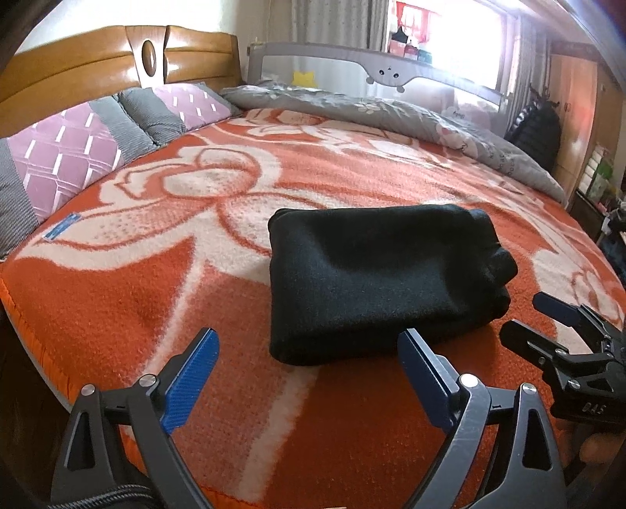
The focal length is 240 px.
### How far does the spot at pixel (211, 86) lie from the point of view of this shot?
1.074 m from the camera.

### What is the depth separation between the spot at pixel (235, 379) and the spot at pixel (307, 65), the farther of the two?
Looks like 1.123 m.

### depth from camera for the spot at pixel (306, 194)
Close to 0.401 m.

